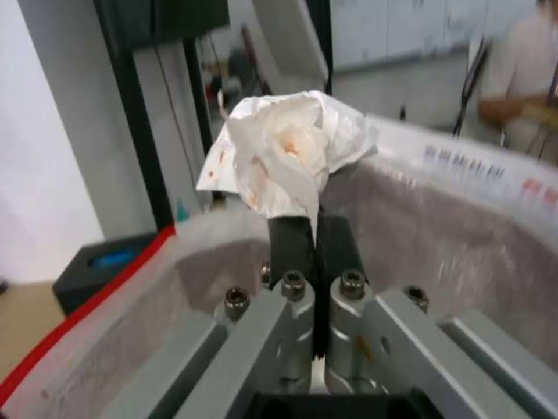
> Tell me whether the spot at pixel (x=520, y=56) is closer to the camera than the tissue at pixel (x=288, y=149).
No
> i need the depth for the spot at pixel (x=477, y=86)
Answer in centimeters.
166.8
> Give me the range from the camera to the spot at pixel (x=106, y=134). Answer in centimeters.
76.1
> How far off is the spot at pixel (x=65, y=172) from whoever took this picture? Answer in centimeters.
67.3
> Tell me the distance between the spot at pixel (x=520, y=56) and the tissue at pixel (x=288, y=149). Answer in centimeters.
187.1
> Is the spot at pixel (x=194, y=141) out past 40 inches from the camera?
Yes
